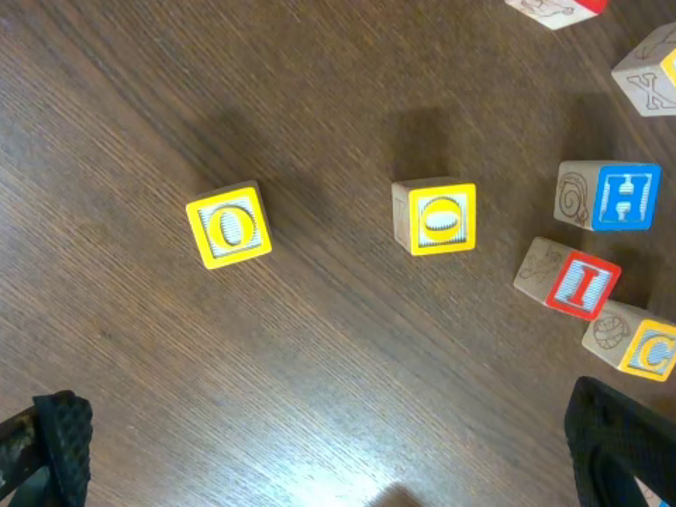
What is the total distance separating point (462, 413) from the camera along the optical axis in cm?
27.1

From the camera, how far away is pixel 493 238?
0.247 metres

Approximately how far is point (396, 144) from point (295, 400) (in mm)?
148

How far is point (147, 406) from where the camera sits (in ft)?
0.799

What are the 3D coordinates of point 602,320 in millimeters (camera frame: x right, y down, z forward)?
(145, 37, 258)

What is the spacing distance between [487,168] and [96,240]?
0.654 ft

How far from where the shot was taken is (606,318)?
25.5 cm

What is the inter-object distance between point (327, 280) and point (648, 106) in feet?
0.591

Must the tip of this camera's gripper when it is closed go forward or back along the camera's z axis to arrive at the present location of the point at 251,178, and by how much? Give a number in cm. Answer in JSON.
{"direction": "forward", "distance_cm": 12.7}

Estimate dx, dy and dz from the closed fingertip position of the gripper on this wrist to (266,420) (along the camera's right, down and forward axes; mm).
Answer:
(-34, 60, 160)

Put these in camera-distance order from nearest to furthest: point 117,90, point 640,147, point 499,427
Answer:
point 117,90 → point 640,147 → point 499,427

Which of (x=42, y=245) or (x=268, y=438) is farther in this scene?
(x=268, y=438)

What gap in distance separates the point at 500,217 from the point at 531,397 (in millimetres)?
112

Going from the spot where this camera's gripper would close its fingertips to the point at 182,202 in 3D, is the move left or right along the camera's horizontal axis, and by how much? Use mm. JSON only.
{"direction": "left", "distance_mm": 70}

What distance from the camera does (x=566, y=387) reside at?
0.907 ft

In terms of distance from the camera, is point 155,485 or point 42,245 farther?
point 155,485

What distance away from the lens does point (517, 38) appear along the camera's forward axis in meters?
0.224

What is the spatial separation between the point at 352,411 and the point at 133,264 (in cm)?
14.5

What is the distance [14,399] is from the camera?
0.232 meters

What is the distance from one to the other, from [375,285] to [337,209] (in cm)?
4.6

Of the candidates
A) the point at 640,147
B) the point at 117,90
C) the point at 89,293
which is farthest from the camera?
the point at 640,147

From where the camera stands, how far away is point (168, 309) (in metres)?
0.232

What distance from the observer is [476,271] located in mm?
250

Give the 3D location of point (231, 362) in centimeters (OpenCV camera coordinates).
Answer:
(-5.8, 5.9, 24.4)

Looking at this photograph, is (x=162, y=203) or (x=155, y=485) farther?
(x=155, y=485)

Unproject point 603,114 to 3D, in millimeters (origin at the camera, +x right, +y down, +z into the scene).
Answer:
(135, -71, 239)

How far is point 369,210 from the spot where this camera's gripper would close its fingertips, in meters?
0.152
